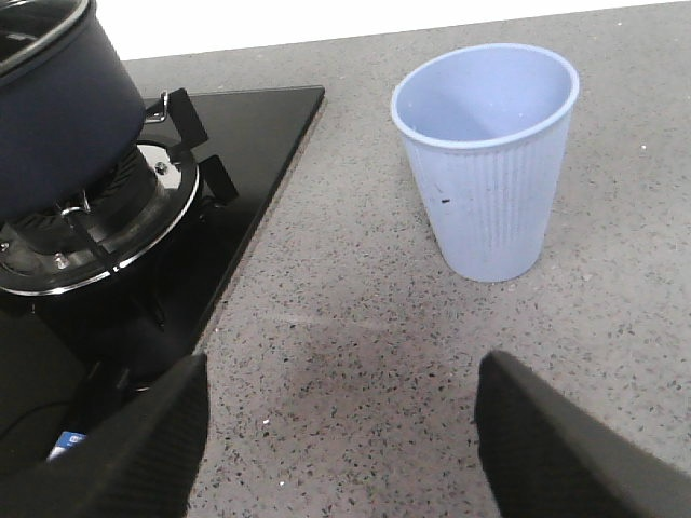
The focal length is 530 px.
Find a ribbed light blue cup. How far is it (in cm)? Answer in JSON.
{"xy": [481, 116], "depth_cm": 29.6}
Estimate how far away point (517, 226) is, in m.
0.262
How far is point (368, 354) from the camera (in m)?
0.289
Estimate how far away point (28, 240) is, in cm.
38.7
